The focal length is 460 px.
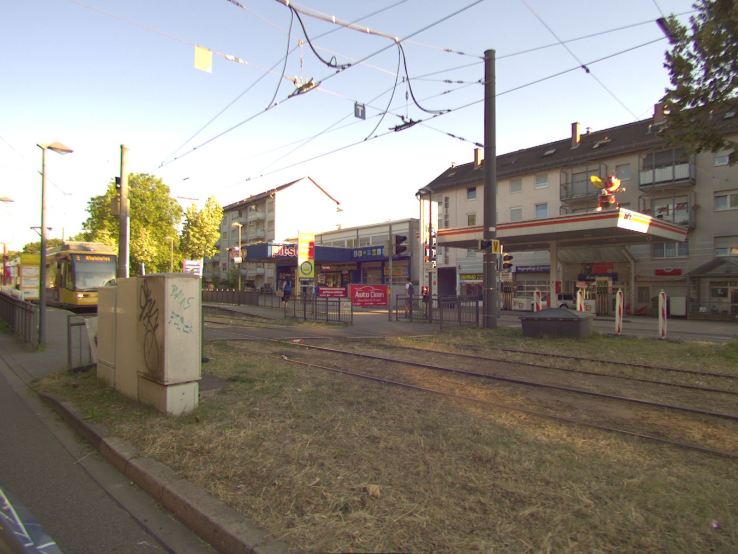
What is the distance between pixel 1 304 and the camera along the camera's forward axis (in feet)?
49.0

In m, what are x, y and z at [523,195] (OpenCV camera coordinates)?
(13.71, -7.00, 40.66)

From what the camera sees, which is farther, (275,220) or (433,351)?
(275,220)

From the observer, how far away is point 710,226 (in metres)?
30.4

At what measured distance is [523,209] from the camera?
40374mm

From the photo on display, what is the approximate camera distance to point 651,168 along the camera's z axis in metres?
32.0

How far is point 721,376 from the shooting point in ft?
24.1

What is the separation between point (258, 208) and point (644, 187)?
55898 millimetres

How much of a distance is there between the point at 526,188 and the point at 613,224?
19.4 meters

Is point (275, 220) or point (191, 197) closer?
point (191, 197)

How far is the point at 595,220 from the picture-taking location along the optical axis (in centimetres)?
2263

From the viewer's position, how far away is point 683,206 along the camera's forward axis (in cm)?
3030

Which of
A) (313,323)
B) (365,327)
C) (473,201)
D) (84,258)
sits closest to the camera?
(365,327)

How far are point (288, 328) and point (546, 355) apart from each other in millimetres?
8639

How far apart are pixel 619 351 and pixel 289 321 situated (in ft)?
39.8

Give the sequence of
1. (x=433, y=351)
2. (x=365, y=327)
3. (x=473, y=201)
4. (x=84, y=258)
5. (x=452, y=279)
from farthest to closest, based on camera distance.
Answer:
(x=452, y=279) → (x=473, y=201) → (x=84, y=258) → (x=365, y=327) → (x=433, y=351)

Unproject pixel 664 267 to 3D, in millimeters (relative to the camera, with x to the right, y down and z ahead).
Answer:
(20891, -610, 32288)

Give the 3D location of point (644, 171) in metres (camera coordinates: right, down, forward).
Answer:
(19.52, -7.27, 32.35)

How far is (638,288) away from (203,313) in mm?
35819

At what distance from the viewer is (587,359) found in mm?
9000

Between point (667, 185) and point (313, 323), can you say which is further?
point (667, 185)

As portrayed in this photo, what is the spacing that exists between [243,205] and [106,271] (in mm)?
55613

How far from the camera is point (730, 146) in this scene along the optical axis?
8895 mm
